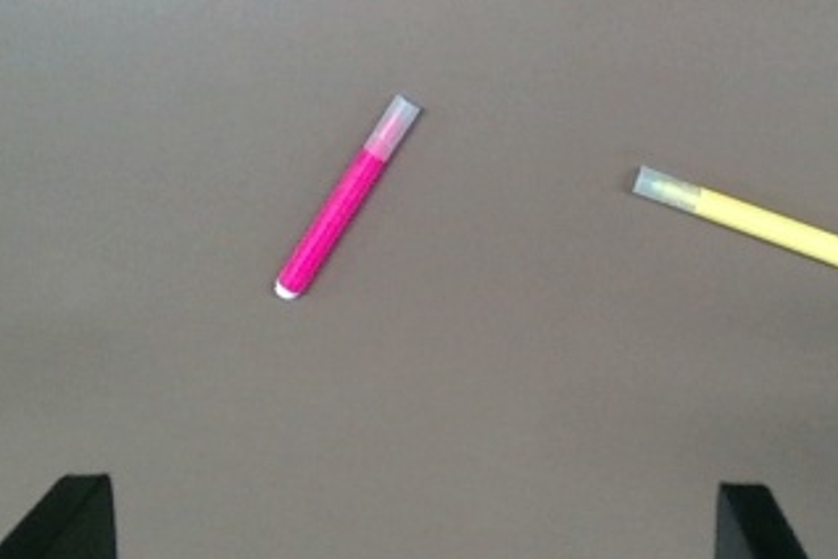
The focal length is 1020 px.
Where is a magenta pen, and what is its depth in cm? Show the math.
Position in the image: (372, 156)
Edge pixels: (282, 298), (409, 101)
Size in the image = sqrt((409 - 282)^2 + (298 - 101)^2) = 234 px
Physical size ≈ 13.4 cm
Depth = focal length * physical size / size in the image = 1020 * 13.4 / 234 = 58.4 cm
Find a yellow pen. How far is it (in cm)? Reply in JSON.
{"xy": [702, 201], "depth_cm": 56.7}
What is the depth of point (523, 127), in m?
0.57
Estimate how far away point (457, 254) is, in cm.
58.2
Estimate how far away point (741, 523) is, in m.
0.13
